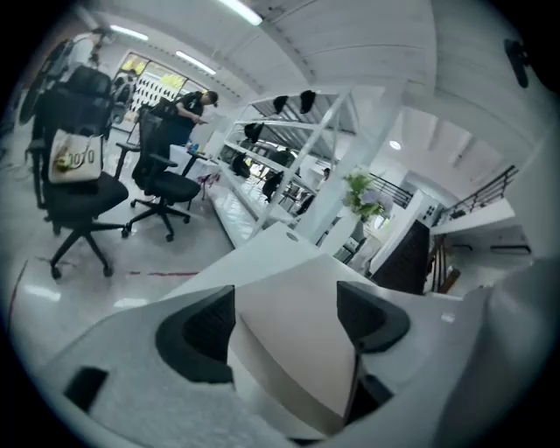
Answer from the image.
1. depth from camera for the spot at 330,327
21cm.
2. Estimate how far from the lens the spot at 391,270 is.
213cm.
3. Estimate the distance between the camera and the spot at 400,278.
205cm.
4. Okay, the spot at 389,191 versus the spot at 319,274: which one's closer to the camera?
The spot at 319,274.
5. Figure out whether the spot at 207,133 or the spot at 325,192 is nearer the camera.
The spot at 325,192.
